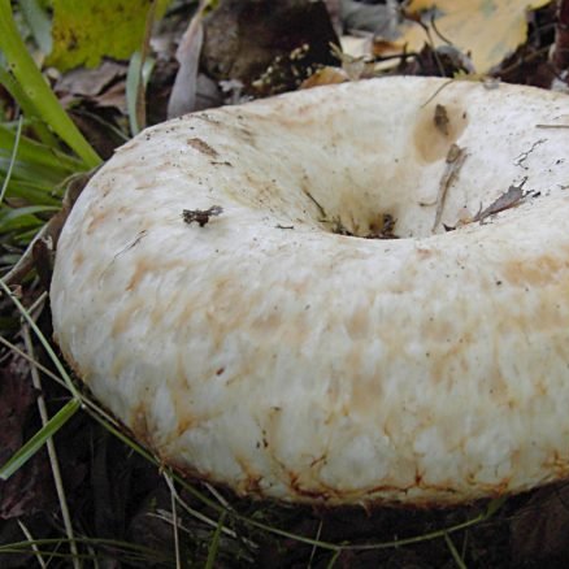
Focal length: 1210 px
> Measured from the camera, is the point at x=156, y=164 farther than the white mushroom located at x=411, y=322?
yes
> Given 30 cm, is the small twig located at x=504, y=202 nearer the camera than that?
yes
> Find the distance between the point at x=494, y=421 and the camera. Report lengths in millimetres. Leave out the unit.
201
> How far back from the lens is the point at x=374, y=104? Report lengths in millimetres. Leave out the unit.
285
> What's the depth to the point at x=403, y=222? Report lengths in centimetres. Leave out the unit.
27.5
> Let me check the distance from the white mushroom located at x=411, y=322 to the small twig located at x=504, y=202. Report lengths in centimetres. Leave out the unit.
5.1
